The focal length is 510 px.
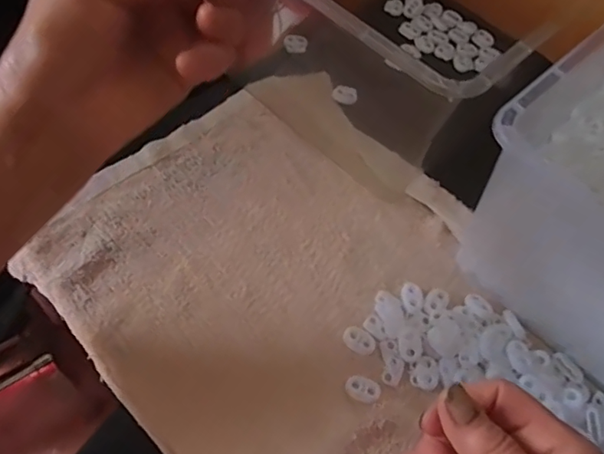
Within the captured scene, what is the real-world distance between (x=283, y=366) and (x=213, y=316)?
2.28 inches

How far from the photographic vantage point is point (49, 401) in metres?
0.99

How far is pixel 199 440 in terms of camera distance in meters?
0.31

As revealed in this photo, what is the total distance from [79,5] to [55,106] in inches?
1.79

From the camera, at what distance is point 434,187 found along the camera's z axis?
41.0cm

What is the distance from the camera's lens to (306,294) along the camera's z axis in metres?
0.36

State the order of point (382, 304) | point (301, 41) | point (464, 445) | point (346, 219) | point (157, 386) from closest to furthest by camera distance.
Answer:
point (464, 445), point (157, 386), point (382, 304), point (346, 219), point (301, 41)

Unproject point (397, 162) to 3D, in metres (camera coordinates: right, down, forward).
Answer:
(0.079, -0.054, 0.424)

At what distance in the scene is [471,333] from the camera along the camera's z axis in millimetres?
343

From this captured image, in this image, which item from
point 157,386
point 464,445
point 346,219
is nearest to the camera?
point 464,445

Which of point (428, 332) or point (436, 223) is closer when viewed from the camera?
point (428, 332)

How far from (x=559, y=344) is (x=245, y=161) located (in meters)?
0.27

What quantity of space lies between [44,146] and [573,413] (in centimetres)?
33.0

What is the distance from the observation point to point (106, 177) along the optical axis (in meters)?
0.39

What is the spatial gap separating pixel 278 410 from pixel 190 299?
9.4 cm

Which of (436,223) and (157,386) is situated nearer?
(157,386)

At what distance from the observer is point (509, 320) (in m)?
0.35

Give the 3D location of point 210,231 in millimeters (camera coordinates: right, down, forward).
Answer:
(-67, 4, 377)

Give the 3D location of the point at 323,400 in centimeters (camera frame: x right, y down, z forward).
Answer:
(1.3, 10.8, 31.9)

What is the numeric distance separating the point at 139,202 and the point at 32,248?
79mm

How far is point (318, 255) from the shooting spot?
378mm

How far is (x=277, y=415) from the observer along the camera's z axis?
315 millimetres

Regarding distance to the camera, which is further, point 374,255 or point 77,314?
point 374,255
